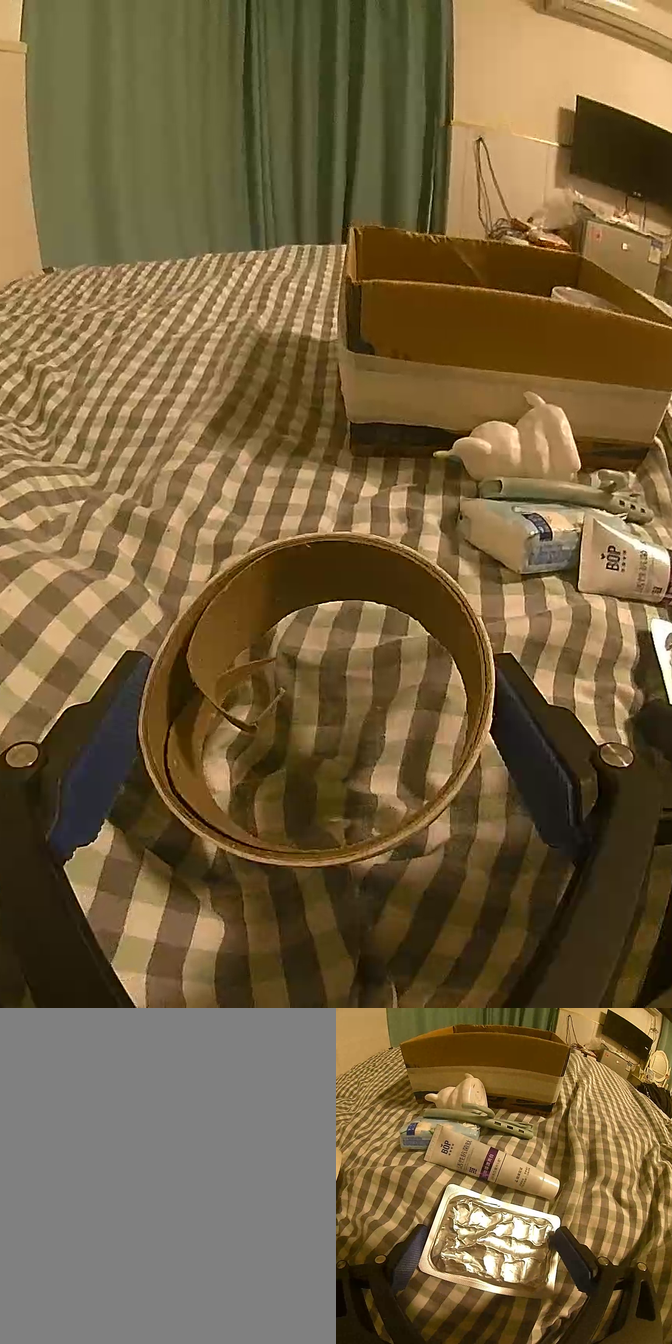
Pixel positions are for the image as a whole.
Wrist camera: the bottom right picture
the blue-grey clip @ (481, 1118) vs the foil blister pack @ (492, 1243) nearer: The foil blister pack.
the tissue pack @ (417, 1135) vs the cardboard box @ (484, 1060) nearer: The tissue pack.
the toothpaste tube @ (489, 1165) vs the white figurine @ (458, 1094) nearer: The toothpaste tube.
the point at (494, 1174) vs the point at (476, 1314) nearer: The point at (476, 1314).
